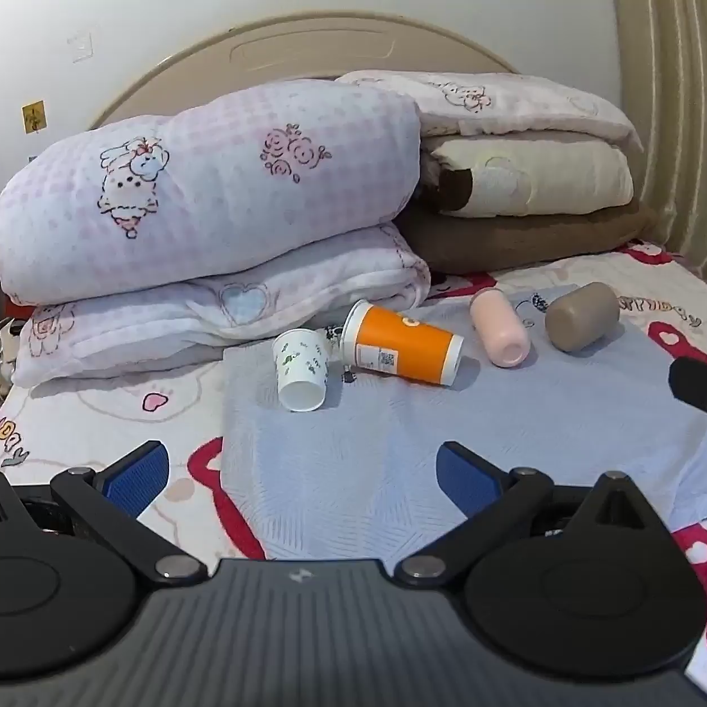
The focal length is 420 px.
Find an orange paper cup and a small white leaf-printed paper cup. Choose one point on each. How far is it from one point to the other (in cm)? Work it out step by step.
Orange paper cup: at (384, 341), depth ≈ 47.5 cm
Small white leaf-printed paper cup: at (300, 351), depth ≈ 48.8 cm
Offset in the image plane ≈ 9.7 cm
Depth offset = 48.8 − 47.5 = 1.3 cm
Total distance = √(offset in the image plane² + depth offset²) = √(9.7² + 1.3²) = 9.8 cm
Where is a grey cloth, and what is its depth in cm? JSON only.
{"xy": [341, 480], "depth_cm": 39.6}
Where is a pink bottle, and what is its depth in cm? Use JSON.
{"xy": [500, 328], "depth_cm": 47.4}
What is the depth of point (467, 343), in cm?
53.5
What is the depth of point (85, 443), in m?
0.497
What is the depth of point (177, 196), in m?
0.484
